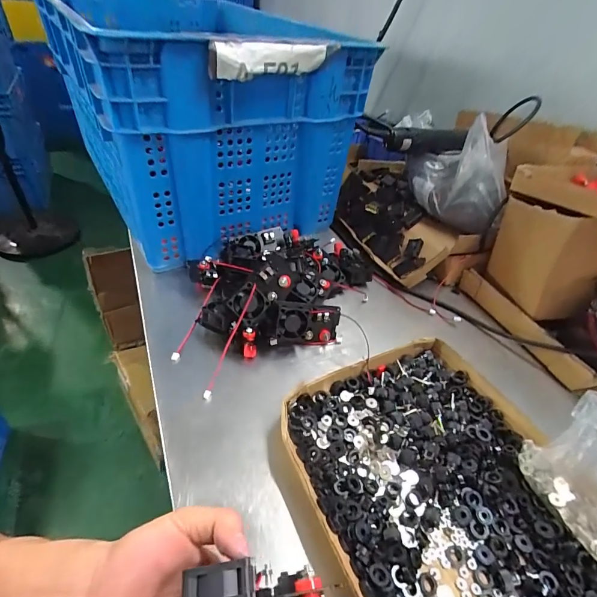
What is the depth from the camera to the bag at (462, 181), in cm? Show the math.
Edges: (480, 113), (479, 234)
Real size across the line of sight ~ 20.3 cm
Apparent size = sqrt((480 - 479)**2 + (234 - 113)**2) = 121 px
Focal length ~ 350 px
Distance = focal length * real size / apparent size = 350 * 20.3 / 121 = 58.7 cm
